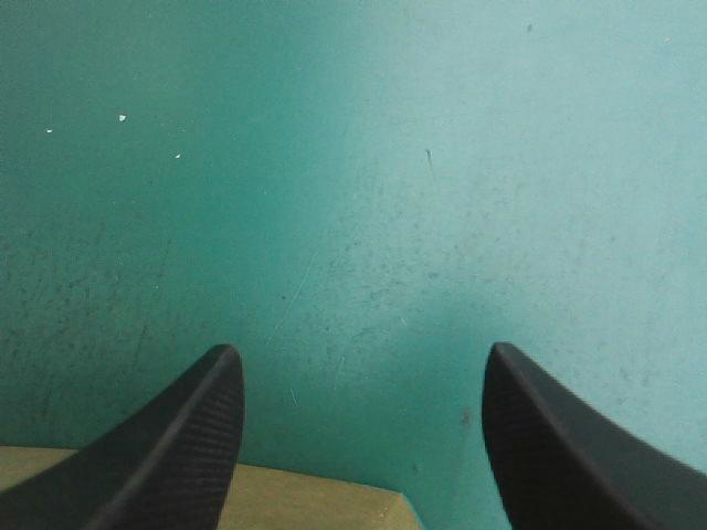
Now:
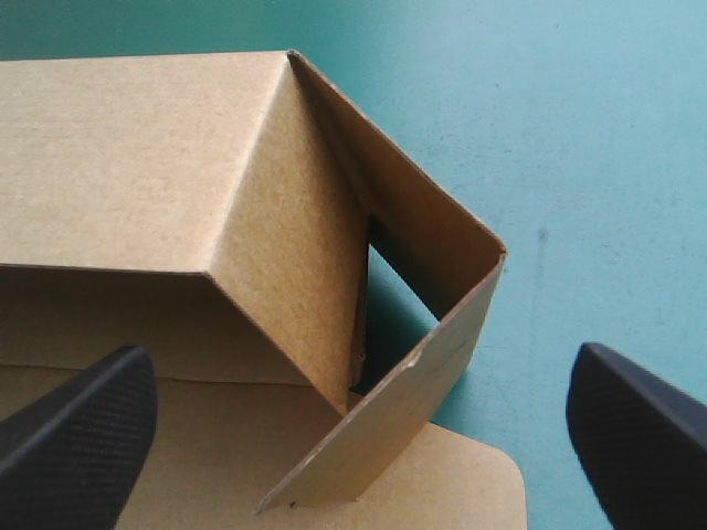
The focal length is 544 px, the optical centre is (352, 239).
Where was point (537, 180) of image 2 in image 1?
[467, 328]
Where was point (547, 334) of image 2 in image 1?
out of view
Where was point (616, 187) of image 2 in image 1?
[573, 346]
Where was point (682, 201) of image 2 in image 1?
[658, 377]
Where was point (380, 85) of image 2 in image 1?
[268, 148]
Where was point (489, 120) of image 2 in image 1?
[414, 219]
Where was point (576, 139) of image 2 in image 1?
[529, 259]
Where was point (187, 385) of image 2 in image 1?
out of view
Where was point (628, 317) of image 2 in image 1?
out of view
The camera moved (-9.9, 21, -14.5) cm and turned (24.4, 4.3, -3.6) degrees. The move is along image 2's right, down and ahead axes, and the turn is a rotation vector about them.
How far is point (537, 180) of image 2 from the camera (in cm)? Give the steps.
Same point in image 1: (467, 328)
Lens distortion: small
Corrected for the turn = (467, 328) rotated by (-24.4, -4.3, 3.6) degrees = (427, 606)
Parallax in y = 606 - 180 = 426 px
Pixels from centre = 606 - 239 = 367 px
Depth = (focal length * move down - pixels from centre * move ahead) / parallax = (544 * 21 - 367 * (-14.5)) / 426 = (11424 - (-5321.5)) / 426 = 16745.5 / 426 = 39.3 cm
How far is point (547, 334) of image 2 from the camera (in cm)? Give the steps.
Same point in image 1: out of view, so can't triangulate
Estimated depth ≈ 33.6 cm
